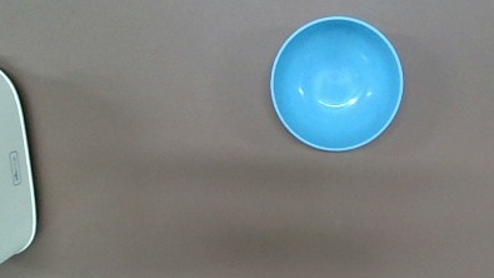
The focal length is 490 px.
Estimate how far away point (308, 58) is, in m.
0.520
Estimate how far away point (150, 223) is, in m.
0.590
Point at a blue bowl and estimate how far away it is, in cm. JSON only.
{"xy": [338, 84], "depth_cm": 53.6}
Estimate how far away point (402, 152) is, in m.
0.564
